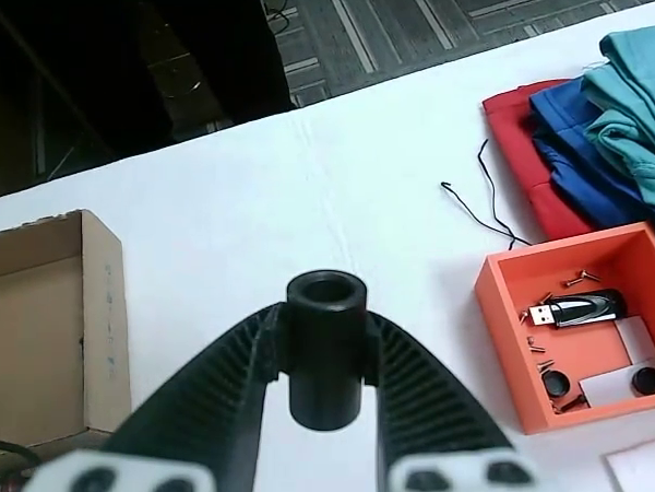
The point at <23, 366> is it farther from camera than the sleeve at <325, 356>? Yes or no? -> yes
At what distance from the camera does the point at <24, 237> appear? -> approximately 35.8 centimeters
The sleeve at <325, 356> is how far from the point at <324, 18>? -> approximately 146.9 centimeters
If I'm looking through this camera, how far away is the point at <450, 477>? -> approximately 7.5 centimeters
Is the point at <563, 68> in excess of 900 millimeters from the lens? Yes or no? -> no
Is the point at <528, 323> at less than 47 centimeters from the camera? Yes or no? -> yes
